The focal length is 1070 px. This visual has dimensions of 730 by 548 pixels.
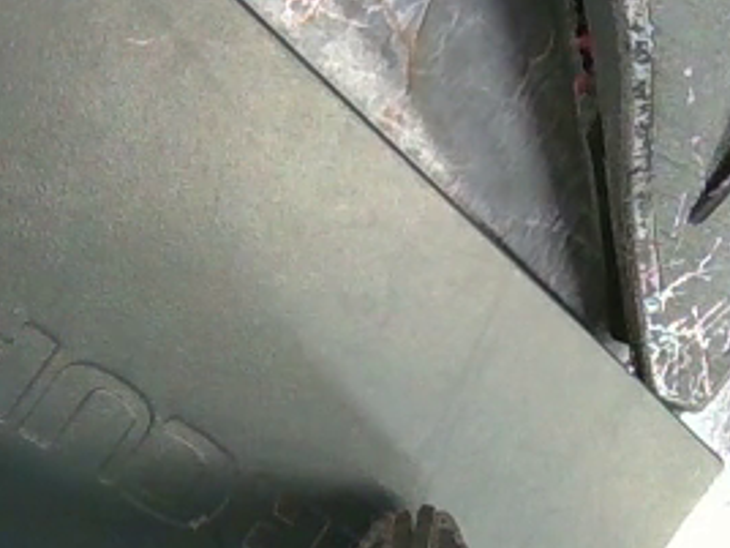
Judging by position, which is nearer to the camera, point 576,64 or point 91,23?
point 91,23

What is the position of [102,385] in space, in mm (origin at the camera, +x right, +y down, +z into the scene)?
(-36, 15, 146)

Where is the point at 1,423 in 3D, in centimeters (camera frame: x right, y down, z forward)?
(-4.8, 2.0, 14.2)

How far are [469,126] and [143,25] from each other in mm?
55

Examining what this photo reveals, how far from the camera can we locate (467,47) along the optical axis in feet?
0.562

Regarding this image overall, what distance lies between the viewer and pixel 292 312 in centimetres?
15.6

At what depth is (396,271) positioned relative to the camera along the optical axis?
0.535 ft

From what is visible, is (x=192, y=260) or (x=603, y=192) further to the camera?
(x=603, y=192)

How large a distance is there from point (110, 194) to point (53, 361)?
0.076ft

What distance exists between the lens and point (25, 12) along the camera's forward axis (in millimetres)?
137

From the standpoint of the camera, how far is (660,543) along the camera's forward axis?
0.181 m

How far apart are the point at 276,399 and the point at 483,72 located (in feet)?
0.202

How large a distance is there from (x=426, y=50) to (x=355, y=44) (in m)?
0.012

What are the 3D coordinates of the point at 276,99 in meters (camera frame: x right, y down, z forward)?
(-0.012, -0.023, 0.151)

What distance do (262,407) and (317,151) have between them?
38 mm

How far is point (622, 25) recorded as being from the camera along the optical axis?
0.132 metres

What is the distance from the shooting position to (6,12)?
5.36 inches

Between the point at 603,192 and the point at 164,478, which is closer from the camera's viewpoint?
the point at 164,478

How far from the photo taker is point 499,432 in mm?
166

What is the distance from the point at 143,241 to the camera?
14.6 cm

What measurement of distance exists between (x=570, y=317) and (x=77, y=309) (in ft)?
0.257
